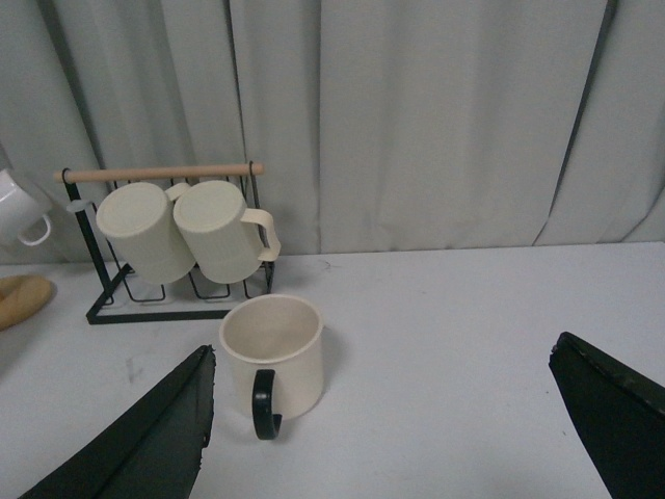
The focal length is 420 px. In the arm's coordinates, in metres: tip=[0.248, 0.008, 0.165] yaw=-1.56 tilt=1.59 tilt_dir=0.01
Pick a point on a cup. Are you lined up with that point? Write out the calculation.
Cup: at (271, 333)
Spot straight below the gripper: below the image
Gap right in the image ~ -0.080 m
Gap up in the image ~ 0.266 m
Image right, in the arm's axes = (cos(yaw), sin(yaw)) = (cos(-1.56), sin(-1.56)) = (0.011, -1.000)
Image up, in the arm's axes = (-sin(yaw), cos(yaw)) = (1.000, 0.011)
Move = gap right * image right + gap up * image up = -0.080 * (0.011, -1.000) + 0.266 * (1.000, 0.011) = (0.265, 0.083) m
Goal = tip + move = (0.248, 0.008) + (0.265, 0.083) = (0.513, 0.091) m
Length of the move = sqrt(0.265**2 + 0.083**2) = 0.278 m
Lined up (within 0.02 m)? 0.278 >= 0.02, so no
